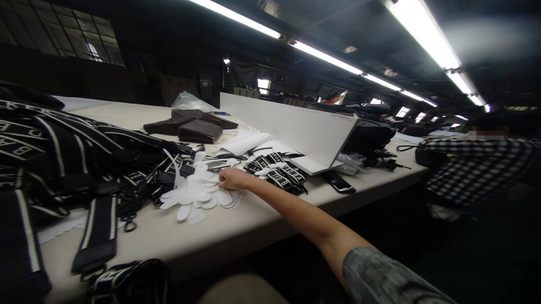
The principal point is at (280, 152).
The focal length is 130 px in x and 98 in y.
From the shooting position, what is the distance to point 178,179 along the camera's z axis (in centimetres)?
35.9

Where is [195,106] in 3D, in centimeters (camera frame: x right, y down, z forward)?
(-88.0, -63.1, 137.1)

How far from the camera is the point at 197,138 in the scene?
63.9 cm

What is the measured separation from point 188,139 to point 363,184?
83.4 centimetres

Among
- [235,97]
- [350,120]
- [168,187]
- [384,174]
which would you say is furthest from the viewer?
[235,97]

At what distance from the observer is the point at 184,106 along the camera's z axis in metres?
1.37

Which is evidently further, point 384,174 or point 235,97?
point 235,97

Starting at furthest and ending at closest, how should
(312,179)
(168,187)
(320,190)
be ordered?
1. (312,179)
2. (320,190)
3. (168,187)

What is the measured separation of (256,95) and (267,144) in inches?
181.42

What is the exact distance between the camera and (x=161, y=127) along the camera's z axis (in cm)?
66.3

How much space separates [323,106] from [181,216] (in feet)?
5.06

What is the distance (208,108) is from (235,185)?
4.949 ft

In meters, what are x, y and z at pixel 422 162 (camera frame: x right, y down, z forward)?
(1.076, 0.106, 0.995)

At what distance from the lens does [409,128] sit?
3.02 m

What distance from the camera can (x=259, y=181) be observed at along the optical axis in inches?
12.61

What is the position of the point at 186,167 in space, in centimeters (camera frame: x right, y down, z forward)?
(-29.4, 6.5, 41.4)

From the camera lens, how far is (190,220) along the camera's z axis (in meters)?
0.28

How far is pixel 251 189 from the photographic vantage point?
31.3 cm

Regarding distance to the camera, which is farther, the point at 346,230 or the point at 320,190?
the point at 320,190

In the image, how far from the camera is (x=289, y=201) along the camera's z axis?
0.28 m

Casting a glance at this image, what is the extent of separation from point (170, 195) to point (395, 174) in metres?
0.97

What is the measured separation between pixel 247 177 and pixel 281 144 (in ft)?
1.15

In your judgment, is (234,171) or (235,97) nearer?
(234,171)
